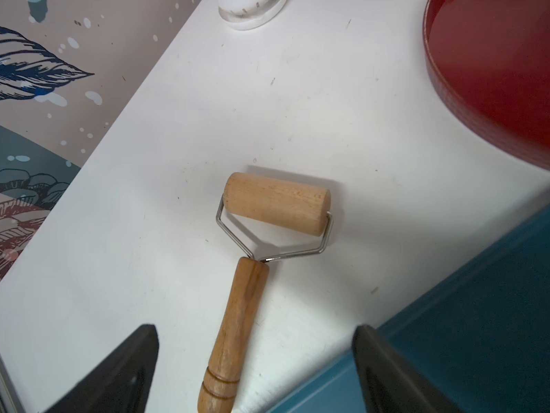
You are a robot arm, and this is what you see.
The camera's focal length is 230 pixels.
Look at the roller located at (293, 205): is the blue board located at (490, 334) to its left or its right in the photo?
right
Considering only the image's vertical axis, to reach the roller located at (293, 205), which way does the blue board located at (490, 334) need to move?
up
